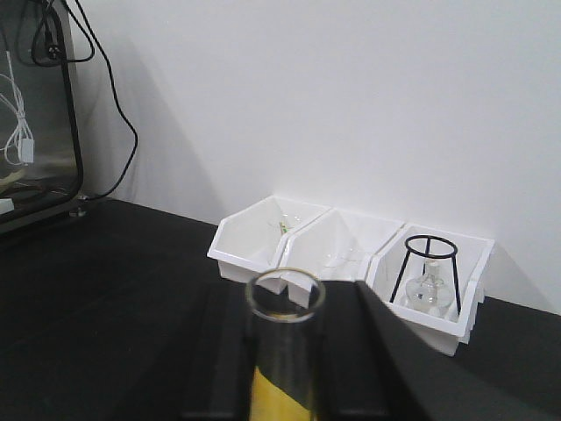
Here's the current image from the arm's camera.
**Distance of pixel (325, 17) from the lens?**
About 80.5 centimeters.

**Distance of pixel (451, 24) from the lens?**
About 69.9 centimeters.

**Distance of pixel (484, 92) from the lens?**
About 70.0 centimeters.

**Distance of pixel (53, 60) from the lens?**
About 101.4 centimeters.

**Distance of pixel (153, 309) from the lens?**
About 75.1 centimeters.

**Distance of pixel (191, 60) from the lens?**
About 100.2 centimeters.

